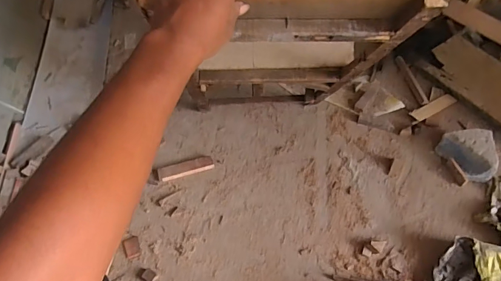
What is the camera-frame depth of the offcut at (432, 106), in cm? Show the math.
Opposite edges: (413, 119), (453, 97)
Actual span across the line of sight ≈ 13.5 cm
Span in the image = √((453 − 413)² + (119 − 97)²) = 46 px
Focal length ≈ 380 px
Distance from the camera = focal length × actual span ÷ span in the image = 380 × 13.5 ÷ 46 = 111.5 cm
